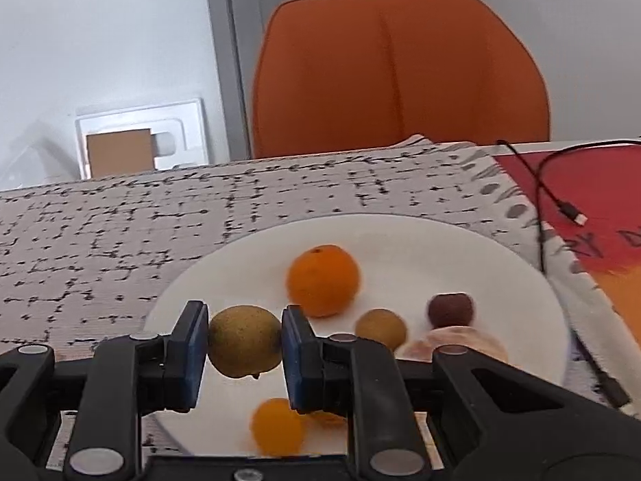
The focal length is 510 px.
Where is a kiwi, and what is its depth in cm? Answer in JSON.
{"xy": [243, 337], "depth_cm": 12.1}
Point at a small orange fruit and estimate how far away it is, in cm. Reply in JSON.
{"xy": [323, 278], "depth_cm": 27.1}
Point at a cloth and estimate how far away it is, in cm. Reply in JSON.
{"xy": [64, 266], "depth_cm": 37.3}
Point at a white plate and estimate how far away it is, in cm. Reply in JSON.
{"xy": [410, 260], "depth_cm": 29.3}
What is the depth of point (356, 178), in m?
0.462
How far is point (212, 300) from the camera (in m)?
0.280
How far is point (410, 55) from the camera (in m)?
0.765
